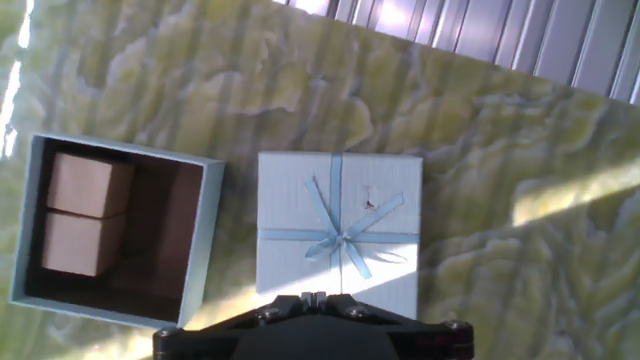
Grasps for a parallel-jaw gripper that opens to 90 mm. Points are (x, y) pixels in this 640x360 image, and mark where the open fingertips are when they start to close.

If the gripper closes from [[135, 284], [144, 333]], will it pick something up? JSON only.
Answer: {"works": true}

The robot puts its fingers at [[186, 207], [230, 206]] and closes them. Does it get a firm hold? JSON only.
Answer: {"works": true}

